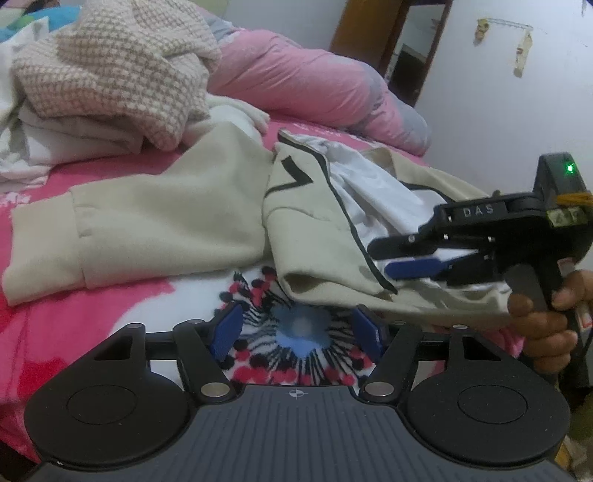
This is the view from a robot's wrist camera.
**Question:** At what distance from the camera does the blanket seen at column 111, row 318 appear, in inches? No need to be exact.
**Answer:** 5 inches

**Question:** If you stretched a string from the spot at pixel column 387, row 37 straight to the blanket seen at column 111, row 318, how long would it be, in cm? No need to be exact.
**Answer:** 314 centimeters

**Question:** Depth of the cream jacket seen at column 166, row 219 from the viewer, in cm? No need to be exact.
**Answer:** 21 centimeters

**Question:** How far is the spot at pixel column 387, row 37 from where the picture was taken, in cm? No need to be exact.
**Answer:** 215 centimeters

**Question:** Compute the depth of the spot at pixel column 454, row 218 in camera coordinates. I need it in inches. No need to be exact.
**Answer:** 7 inches

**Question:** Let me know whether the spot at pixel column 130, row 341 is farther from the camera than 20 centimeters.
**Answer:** No

